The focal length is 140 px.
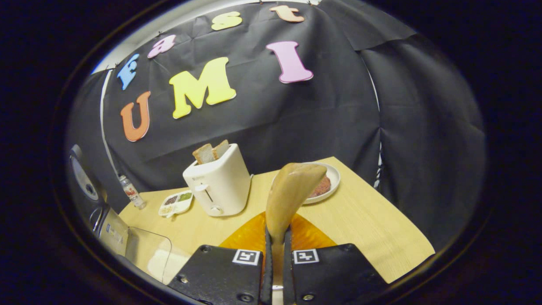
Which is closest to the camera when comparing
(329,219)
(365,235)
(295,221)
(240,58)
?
(295,221)

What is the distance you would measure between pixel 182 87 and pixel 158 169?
0.559 m

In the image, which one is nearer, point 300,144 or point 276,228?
point 276,228

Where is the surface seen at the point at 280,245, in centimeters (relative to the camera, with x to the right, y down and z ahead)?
(0.7, 8.0, 8.6)

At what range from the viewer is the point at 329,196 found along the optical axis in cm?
33.8

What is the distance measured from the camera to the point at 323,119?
0.630 meters

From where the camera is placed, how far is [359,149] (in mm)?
687

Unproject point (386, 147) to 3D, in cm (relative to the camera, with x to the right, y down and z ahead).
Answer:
(68.6, -4.0, 63.2)

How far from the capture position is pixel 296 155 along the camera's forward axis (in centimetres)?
67.9

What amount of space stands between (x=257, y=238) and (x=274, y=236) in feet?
0.050

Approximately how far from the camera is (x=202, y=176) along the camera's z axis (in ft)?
0.969

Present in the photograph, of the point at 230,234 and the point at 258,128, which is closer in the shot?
the point at 230,234

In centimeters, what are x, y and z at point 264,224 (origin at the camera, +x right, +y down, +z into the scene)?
(-0.6, 7.2, 10.9)

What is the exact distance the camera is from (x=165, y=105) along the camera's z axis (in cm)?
57.0

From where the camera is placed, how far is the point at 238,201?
0.346 meters

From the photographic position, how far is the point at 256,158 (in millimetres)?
673

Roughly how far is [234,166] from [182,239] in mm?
291

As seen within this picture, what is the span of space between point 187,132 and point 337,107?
0.765m

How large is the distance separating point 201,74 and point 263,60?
0.325 metres

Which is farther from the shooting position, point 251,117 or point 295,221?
point 251,117

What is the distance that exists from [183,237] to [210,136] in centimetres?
51.6

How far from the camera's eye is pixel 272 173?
55.3 centimetres

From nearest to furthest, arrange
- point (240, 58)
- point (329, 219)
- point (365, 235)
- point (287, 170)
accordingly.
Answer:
point (287, 170) < point (365, 235) < point (329, 219) < point (240, 58)
